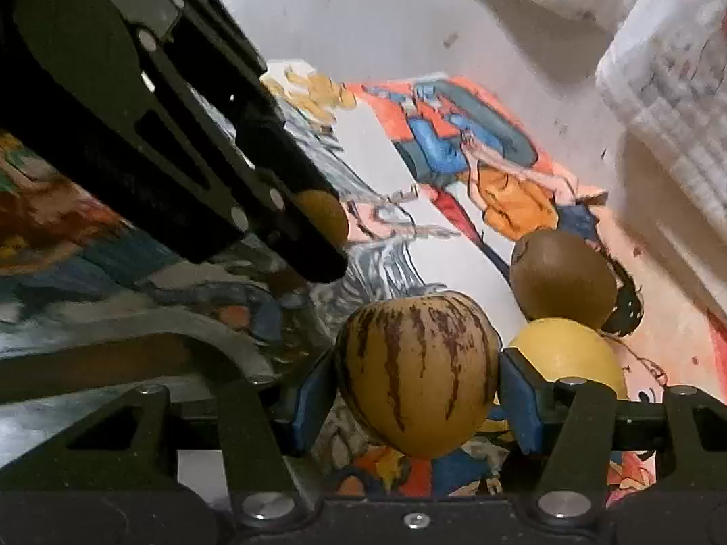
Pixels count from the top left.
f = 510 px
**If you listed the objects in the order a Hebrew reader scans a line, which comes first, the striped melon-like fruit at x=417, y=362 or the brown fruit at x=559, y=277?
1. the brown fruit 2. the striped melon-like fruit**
1

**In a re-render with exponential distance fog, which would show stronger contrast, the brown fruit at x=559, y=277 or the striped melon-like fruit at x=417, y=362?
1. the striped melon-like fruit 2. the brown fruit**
1

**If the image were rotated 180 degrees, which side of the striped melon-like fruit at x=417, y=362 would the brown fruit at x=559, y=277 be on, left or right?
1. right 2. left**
2

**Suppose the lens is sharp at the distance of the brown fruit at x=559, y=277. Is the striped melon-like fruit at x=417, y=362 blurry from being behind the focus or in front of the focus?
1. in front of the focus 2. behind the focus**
1

